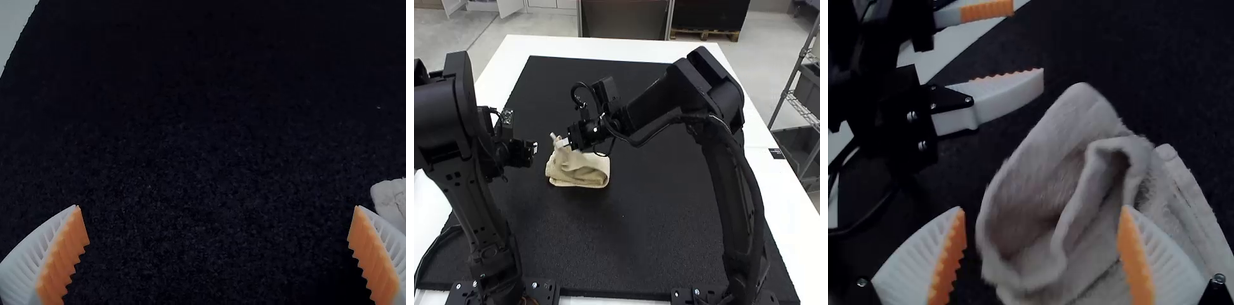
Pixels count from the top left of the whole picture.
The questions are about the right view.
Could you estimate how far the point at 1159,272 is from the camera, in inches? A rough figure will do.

4 inches

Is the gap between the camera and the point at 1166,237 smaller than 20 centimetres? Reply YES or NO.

YES

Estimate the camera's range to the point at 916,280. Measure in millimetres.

91 millimetres

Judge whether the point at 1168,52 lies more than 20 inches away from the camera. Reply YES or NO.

NO

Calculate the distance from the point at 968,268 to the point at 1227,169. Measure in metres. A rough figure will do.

0.19 metres

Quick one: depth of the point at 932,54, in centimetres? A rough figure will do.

44 centimetres

